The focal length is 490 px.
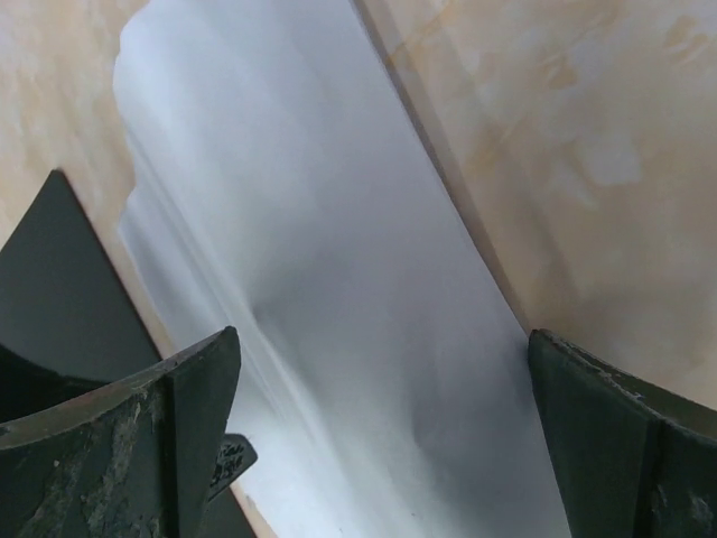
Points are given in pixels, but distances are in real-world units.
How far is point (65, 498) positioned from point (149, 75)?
0.599 feet

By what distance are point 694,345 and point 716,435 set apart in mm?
63

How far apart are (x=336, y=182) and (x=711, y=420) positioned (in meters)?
0.127

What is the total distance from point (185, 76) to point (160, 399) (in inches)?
5.65

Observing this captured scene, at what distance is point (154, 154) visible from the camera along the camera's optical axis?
0.730ft

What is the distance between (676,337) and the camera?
0.123 meters

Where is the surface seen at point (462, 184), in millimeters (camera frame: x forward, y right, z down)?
(147, 32, -26)

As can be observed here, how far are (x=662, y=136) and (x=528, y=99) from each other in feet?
0.116

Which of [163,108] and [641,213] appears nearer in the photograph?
[641,213]

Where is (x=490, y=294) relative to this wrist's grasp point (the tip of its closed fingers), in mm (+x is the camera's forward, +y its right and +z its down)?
(1, 33, -14)

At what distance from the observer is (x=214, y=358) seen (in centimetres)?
12.9

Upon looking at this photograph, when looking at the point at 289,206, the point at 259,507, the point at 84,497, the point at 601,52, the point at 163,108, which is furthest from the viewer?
the point at 259,507

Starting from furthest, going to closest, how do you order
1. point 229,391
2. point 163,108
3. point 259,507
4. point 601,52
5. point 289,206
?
point 259,507 → point 163,108 → point 289,206 → point 229,391 → point 601,52

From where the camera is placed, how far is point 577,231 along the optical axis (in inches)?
5.13

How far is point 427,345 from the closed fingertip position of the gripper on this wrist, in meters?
0.024

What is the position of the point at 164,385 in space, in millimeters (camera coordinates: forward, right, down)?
(102, -40, 24)

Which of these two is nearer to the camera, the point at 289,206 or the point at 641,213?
the point at 641,213

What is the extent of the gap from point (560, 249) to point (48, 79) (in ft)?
0.911

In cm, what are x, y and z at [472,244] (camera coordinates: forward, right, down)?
(14.9, 3.6, -0.7)

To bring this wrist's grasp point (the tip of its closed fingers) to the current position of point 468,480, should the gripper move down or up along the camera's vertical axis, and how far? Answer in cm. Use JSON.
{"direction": "down", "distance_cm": 5.5}

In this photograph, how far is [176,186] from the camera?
0.220 metres

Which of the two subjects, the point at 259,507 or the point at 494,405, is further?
the point at 259,507

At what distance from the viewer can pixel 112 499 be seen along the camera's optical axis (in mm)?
83

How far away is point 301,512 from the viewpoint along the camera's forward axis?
24.1 cm

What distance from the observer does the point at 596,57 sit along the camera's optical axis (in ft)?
0.381

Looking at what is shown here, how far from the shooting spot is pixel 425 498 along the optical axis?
0.185 meters

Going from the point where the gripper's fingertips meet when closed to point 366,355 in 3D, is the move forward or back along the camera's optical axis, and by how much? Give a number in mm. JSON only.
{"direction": "forward", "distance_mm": 32}
